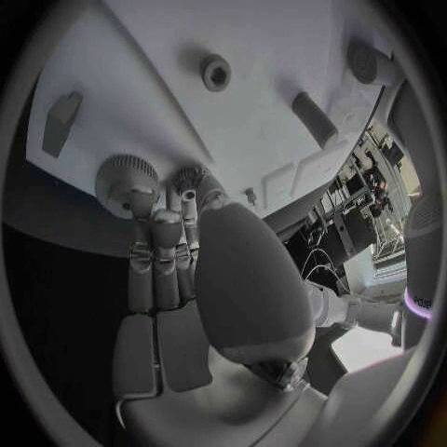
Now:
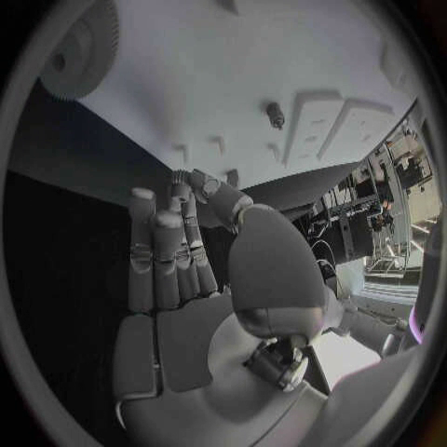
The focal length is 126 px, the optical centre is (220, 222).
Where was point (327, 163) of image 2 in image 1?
[301, 195]
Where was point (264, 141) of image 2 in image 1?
[247, 204]
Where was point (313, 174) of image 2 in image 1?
[293, 204]
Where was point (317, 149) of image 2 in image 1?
[288, 193]
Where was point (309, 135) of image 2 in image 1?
[278, 191]
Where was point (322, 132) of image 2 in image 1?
[287, 186]
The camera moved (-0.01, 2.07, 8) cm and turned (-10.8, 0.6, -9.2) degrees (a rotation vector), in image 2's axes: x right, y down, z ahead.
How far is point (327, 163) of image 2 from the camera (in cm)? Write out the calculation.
Same point in image 1: (301, 195)
Lens distortion: too large to triangulate
Depth ~ 18.4 cm
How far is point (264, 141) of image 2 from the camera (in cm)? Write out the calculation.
Same point in image 1: (247, 204)
Lens distortion: too large to triangulate
Depth ~ 13.6 cm
